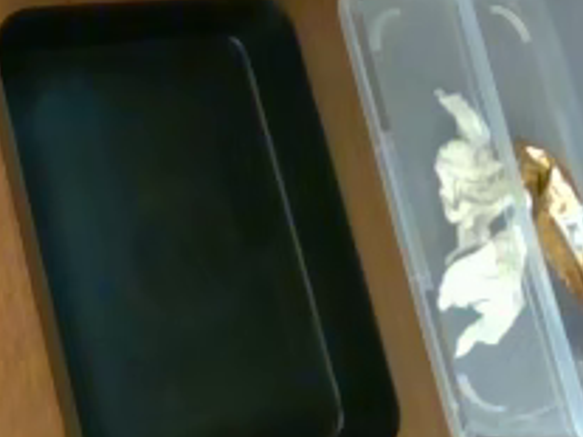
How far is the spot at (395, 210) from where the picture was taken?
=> approximately 60.0 centimeters
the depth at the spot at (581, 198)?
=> approximately 69.7 centimeters
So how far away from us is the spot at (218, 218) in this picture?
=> approximately 52.9 centimeters
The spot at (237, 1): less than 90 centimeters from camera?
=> yes
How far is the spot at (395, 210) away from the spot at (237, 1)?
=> approximately 16.6 centimeters
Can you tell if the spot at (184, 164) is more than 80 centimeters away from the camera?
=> no
